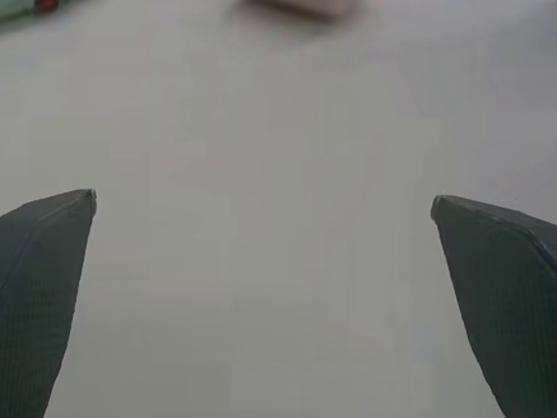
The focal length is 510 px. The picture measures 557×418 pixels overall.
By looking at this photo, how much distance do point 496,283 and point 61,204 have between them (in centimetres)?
7.3

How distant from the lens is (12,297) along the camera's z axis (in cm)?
6.2

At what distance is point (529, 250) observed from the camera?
0.07 m

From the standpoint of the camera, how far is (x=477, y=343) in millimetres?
89

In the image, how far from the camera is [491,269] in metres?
0.09

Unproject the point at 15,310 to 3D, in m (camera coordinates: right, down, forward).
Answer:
(-0.034, 0.013, 0.063)

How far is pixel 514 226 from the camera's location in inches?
3.17

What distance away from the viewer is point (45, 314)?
0.07 metres

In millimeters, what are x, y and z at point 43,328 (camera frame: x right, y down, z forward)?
(-35, 18, 72)

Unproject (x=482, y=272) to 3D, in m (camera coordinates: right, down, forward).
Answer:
(0.034, 0.010, 0.088)

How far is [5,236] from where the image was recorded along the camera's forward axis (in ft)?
0.22

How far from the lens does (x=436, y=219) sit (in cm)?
10.8

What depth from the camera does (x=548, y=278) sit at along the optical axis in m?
0.07
